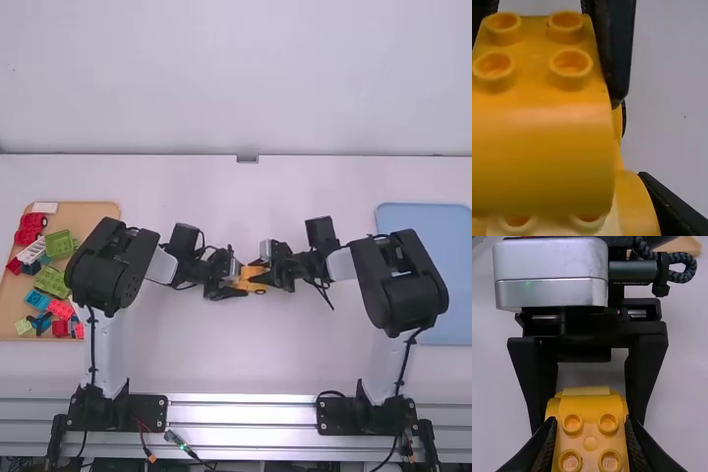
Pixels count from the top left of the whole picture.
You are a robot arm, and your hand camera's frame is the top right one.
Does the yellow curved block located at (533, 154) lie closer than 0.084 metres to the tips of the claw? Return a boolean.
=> True
